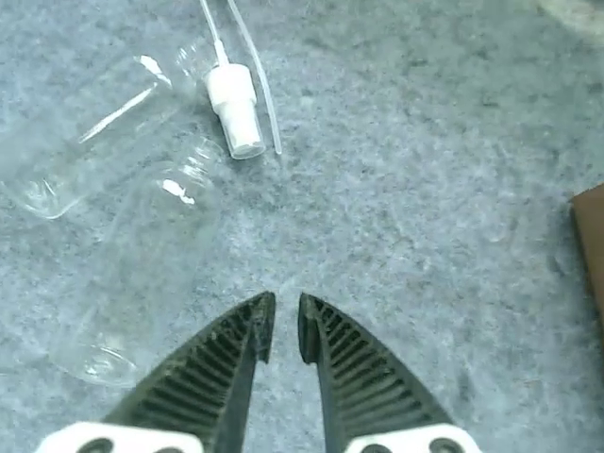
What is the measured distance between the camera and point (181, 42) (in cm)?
23.3

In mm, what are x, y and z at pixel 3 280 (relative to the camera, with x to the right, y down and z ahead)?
(-156, 27, 214)

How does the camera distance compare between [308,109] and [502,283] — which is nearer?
[502,283]

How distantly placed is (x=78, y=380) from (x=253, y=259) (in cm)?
10.1

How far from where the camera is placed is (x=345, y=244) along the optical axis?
210 mm

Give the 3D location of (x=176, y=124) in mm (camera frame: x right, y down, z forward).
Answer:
(-72, -54, 225)

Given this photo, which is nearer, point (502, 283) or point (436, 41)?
point (502, 283)

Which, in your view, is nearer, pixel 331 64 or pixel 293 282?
pixel 293 282

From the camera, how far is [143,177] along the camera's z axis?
0.220 m

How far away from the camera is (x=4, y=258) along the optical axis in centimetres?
21.6

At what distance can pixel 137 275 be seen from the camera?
0.693 ft

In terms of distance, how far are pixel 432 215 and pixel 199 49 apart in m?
0.153

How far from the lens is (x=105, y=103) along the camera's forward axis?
0.228 meters

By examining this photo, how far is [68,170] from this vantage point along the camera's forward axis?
0.222 metres

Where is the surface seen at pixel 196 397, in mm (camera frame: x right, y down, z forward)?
(-24, 35, 88)

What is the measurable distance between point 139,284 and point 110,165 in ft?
0.211

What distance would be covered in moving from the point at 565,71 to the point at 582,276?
0.107 metres

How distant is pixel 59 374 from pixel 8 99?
0.489ft

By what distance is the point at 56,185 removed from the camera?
0.221 metres

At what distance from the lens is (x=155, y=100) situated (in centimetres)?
22.8

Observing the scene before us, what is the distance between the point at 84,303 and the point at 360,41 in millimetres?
195
